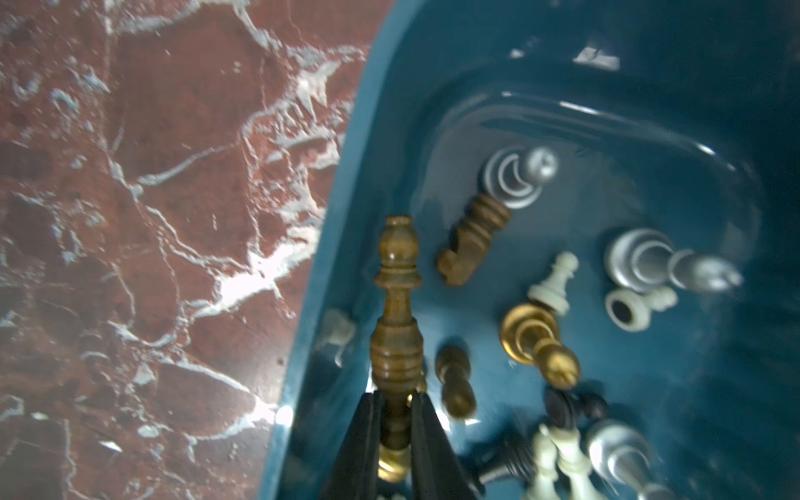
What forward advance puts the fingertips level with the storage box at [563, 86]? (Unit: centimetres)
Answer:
6.6 cm
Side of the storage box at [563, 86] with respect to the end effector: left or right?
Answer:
right
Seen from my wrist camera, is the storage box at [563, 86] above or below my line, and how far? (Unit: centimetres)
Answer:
up: 9.1 cm
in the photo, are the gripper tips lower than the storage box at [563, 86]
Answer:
yes
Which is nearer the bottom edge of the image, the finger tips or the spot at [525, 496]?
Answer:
the spot at [525, 496]
